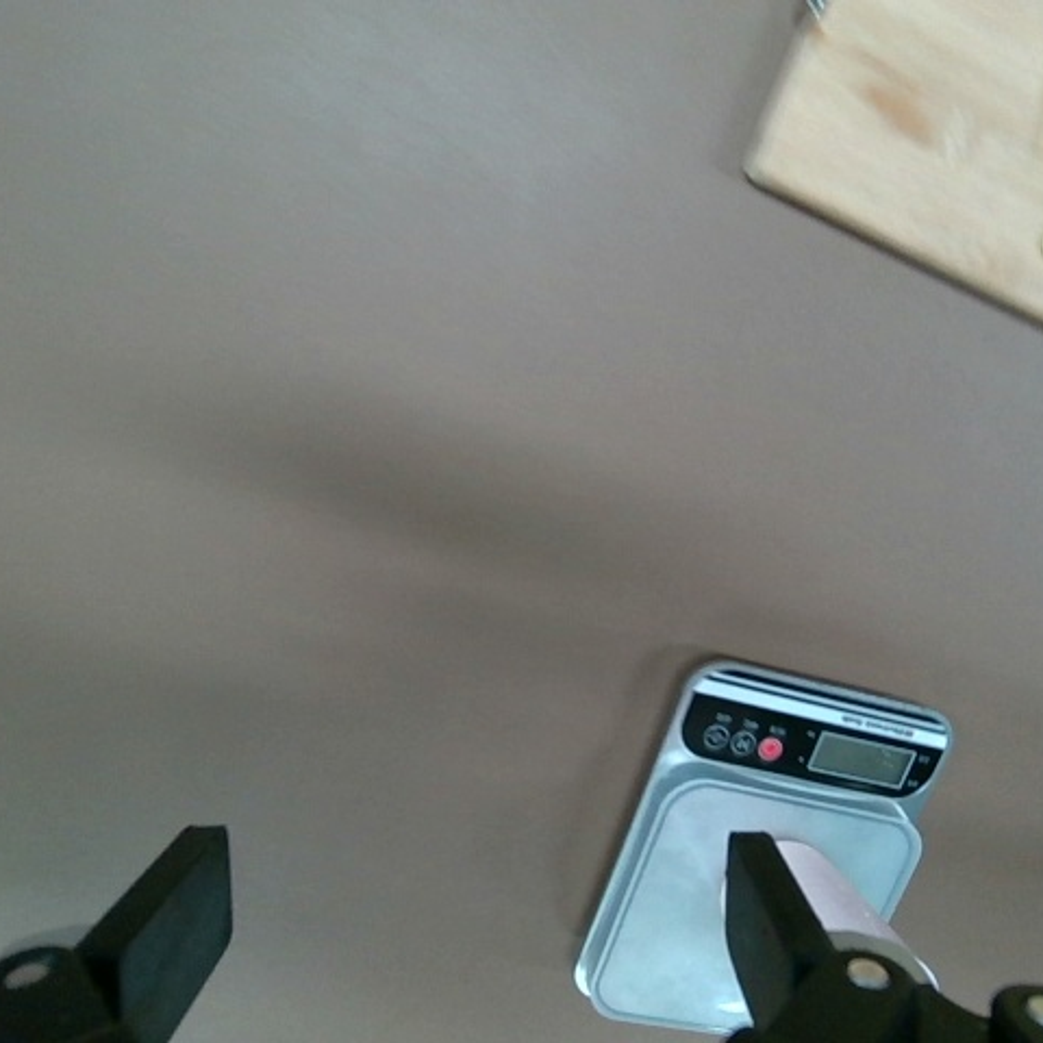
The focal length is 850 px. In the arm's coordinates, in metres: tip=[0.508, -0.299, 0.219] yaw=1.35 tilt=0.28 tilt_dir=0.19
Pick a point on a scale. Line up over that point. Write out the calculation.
Scale: pixel (824, 765)
Going straight down, the gripper lands at: (452, 504)
Offset right in the picture ≈ 0.175 m
Offset up in the picture ≈ -0.138 m
Picture right, in the arm's axes = (cos(yaw), sin(yaw)) = (cos(1.35), sin(1.35)) = (0.219, 0.976)
Picture up, in the arm's axes = (-sin(yaw), cos(yaw)) = (-0.976, 0.219)
Move = offset right × picture right + offset up × picture up = 0.175 × (0.219, 0.976) + (-0.138) × (-0.976, 0.219) = (0.173, 0.141) m
New position = tip + move = (0.508, -0.299) + (0.173, 0.141) = (0.681, -0.158) m
Distance to move = √(0.173² + 0.141²) = 0.223 m
Already lined up (within 0.02 m)? 0.223 ≥ 0.02, so no
